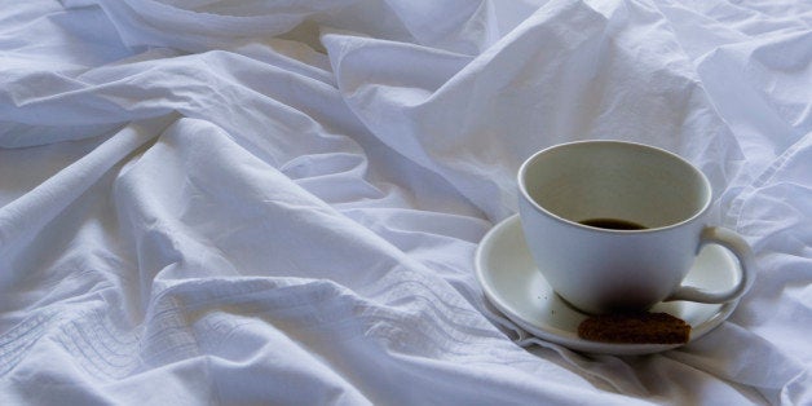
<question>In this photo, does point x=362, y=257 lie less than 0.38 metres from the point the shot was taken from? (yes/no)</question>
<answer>No.</answer>
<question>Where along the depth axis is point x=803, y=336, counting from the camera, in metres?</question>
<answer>0.755 metres.</answer>
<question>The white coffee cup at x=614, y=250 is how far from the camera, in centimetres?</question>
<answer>74.4 centimetres.</answer>
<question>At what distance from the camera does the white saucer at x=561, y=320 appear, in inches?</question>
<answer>30.7 inches.</answer>
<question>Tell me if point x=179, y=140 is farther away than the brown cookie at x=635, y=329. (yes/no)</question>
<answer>Yes.</answer>
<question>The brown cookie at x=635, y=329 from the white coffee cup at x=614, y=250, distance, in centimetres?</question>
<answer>4.3 centimetres.</answer>
